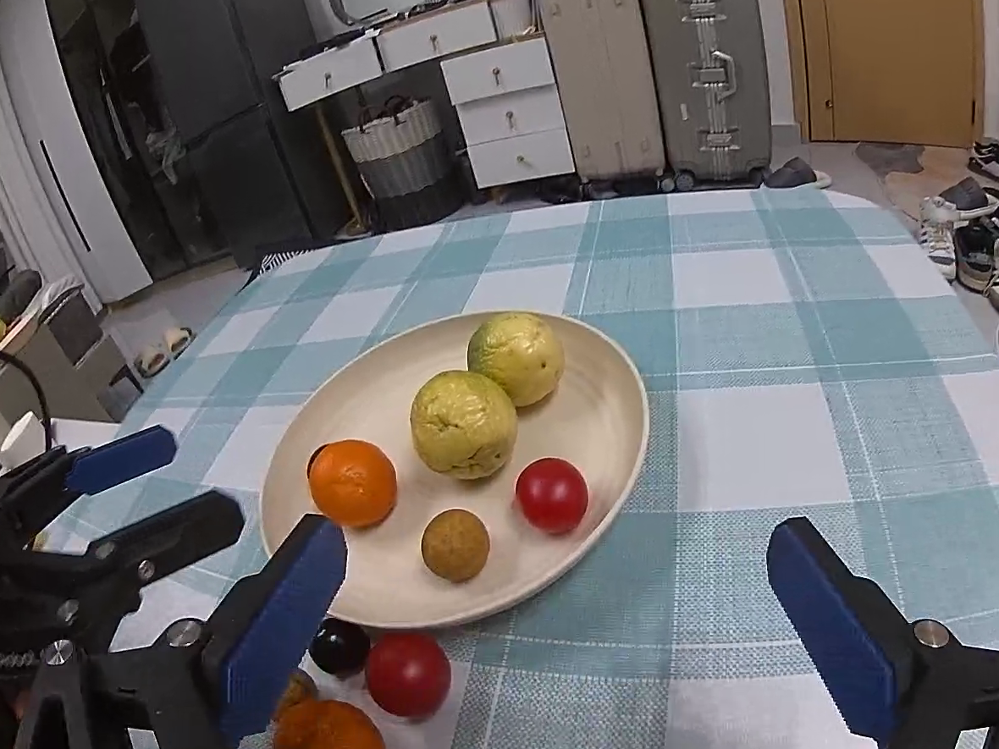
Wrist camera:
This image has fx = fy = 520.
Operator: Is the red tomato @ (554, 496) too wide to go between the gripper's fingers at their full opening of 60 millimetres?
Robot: No
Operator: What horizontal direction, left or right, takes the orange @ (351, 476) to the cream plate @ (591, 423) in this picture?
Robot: Right
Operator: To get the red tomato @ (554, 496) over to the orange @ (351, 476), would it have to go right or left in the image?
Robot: Left
